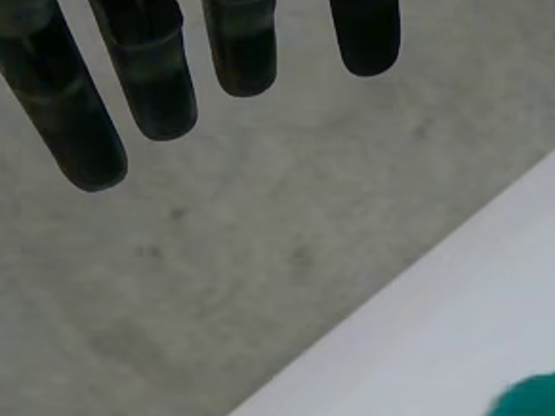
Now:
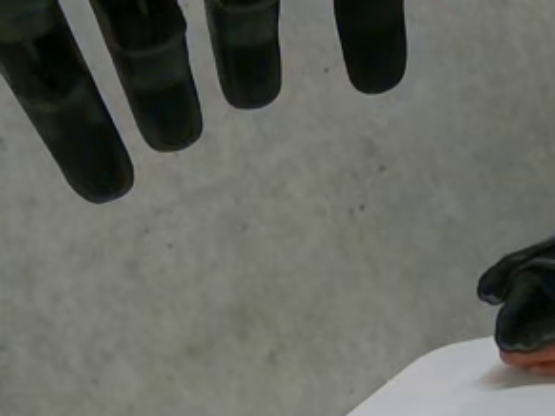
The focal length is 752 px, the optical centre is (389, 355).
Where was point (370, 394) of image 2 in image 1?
[529, 168]
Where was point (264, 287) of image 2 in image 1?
[404, 55]
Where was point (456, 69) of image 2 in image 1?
out of view
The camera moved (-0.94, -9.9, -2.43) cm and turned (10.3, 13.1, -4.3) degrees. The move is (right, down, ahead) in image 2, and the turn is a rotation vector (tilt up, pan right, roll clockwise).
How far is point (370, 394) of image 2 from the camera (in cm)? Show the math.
Match in image 1: (529, 168)
Lens distortion: small
Corrected for the turn = (529, 168) rotated by (-10.3, -13.1, 4.3) degrees = (362, 313)
Shift in y = 313 - 394 = -81 px
Pixels from centre = 313 - 355 = -42 px
Depth = (focal length * move down - pixels from centre * move ahead) / shift = (752 * (-9.9) - (-42) * (-2.43)) / (-81) = (-7444.8 - 102.06) / (-81) = -7546.86 / (-81) = 93.2 cm
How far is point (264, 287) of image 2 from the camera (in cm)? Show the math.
Match in image 1: (404, 55)
Lens distortion: small
Corrected for the turn = (404, 55) rotated by (-10.3, -13.1, 4.3) degrees = (250, 195)
Shift in y = 195 - 287 = -92 px
Pixels from centre = 195 - 355 = -160 px
Depth = (focal length * move down - pixels from centre * move ahead) / shift = (752 * (-9.9) - (-160) * (-2.43)) / (-92) = (-7444.8 - 388.8) / (-92) = -7833.6 / (-92) = 85.1 cm
